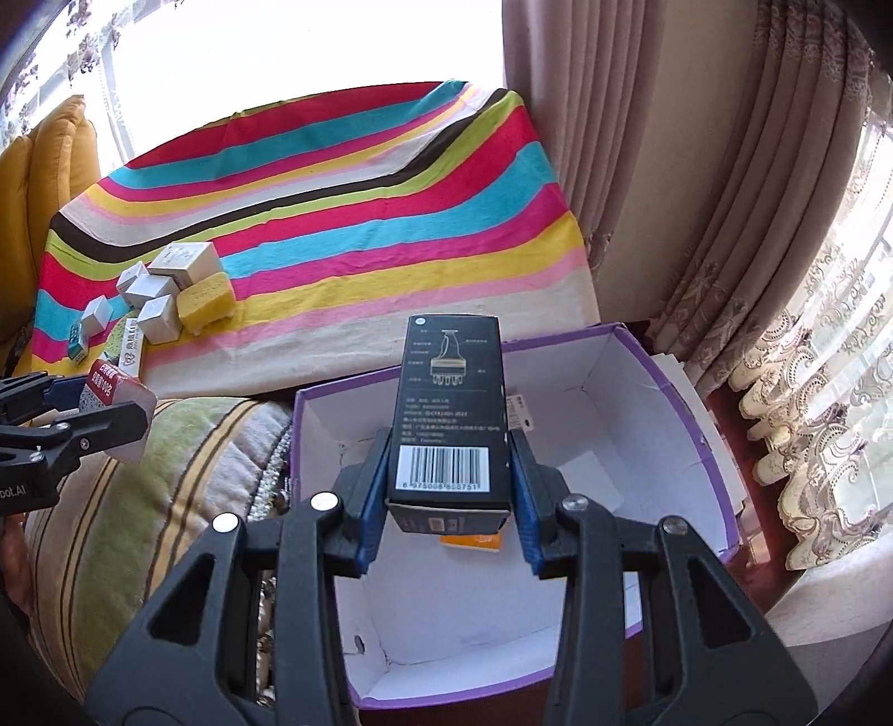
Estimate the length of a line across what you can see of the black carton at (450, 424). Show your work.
Real size ≈ 3.7 cm
Endpoints: (393, 424), (508, 424)
Size in the image = 508 − 393 = 115 px
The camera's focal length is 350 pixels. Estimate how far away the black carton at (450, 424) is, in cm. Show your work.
Depth = focal length × real size / size in the image = 350 × 3.7 / 115 = 11.3 cm
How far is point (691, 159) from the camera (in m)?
0.554
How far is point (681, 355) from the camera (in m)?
0.843
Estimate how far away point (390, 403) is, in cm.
29.5
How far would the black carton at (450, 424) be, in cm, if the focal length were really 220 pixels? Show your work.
Depth = focal length × real size / size in the image = 220 × 3.7 / 115 = 7.1 cm
